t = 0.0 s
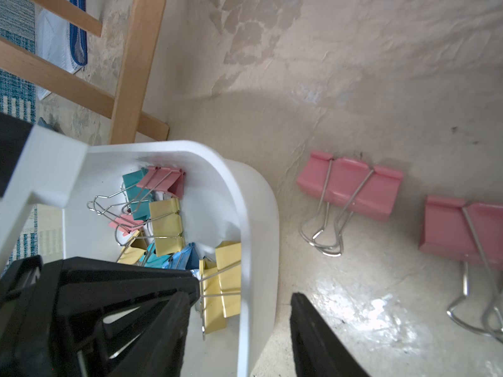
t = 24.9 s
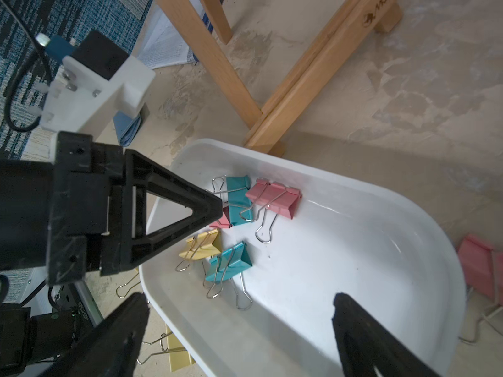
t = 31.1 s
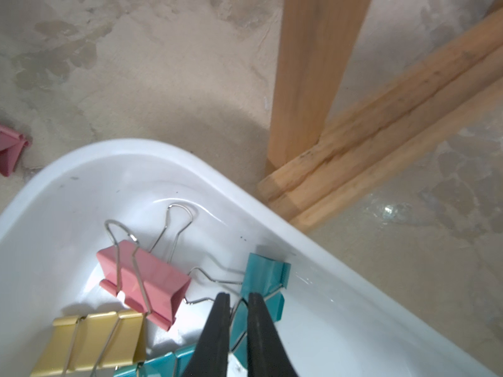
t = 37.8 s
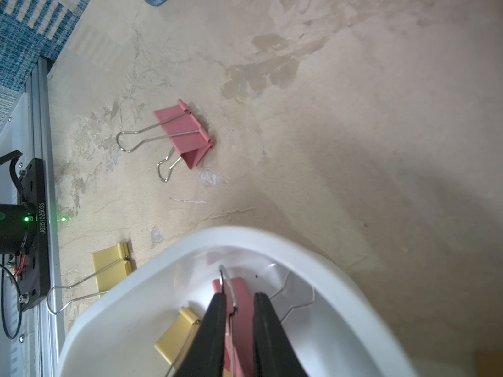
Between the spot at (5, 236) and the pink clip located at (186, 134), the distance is two hundred ninety-three millimetres.
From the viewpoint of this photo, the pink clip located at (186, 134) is one hundred fifty-five millimetres away.
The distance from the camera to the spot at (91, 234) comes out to two hundred twenty-six millimetres.
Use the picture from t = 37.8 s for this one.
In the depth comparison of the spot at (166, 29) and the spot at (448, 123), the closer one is the spot at (448, 123).
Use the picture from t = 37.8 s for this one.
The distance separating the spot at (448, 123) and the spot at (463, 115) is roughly six millimetres.
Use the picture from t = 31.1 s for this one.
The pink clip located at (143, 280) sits one hundred sixteen millimetres from the camera.
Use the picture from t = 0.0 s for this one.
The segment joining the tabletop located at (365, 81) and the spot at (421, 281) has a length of one hundred eleven millimetres.
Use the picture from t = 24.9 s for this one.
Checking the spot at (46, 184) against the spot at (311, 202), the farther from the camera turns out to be the spot at (311, 202).
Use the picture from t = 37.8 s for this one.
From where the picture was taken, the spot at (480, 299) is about eighty-eight millimetres away.
